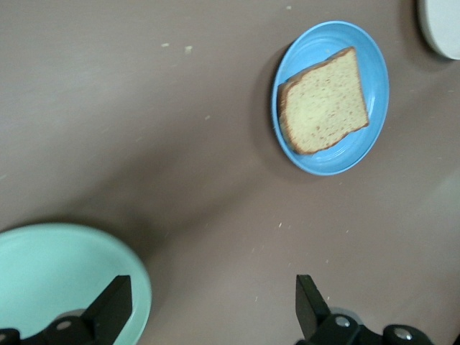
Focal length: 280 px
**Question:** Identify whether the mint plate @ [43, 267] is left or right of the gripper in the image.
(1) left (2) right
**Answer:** 1

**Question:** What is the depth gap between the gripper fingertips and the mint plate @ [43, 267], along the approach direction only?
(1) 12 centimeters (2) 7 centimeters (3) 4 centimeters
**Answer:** 1

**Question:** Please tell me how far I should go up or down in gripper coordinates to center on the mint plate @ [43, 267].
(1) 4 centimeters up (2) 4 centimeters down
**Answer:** 2

